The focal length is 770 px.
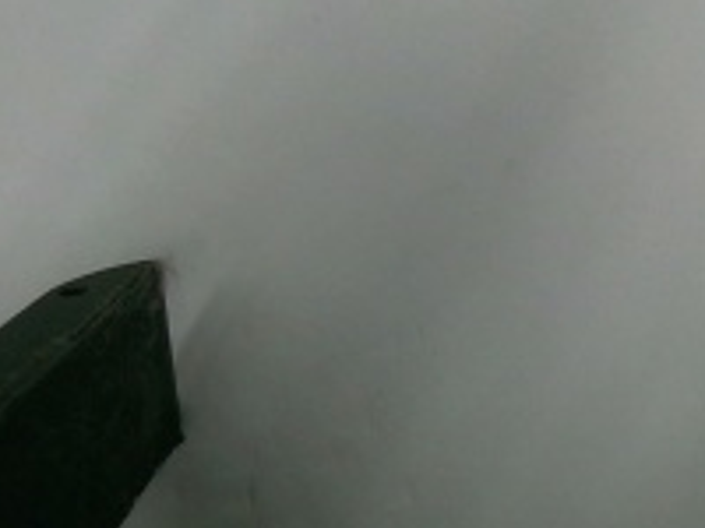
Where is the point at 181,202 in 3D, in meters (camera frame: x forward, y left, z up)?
(0.109, 0.023, 0.009)

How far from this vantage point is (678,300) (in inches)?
3.80

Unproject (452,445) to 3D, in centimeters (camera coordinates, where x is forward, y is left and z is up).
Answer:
(9.6, -1.3, -2.3)

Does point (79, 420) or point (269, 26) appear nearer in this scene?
point (79, 420)

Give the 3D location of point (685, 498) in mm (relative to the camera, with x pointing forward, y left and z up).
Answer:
(91, -41, -29)

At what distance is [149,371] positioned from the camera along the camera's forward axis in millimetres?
85

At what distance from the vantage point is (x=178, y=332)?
105 millimetres

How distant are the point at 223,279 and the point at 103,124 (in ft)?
0.095

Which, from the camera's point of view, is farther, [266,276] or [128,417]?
[266,276]

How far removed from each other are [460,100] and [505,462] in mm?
50

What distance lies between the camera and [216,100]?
11.2 cm

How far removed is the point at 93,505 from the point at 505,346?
2.00 inches

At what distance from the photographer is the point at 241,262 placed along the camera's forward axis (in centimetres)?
10.6

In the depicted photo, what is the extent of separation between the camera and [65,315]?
7.8 cm

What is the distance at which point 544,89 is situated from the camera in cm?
10.6

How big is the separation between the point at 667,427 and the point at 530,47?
0.184 ft

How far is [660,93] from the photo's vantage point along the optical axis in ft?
0.339

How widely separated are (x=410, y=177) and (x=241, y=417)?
0.039 m

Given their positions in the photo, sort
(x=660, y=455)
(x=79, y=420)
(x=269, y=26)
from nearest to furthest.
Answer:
(x=79, y=420) < (x=660, y=455) < (x=269, y=26)

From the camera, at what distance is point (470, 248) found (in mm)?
102

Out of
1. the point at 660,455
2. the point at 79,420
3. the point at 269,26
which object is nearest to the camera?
the point at 79,420

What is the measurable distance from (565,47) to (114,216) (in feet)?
0.221
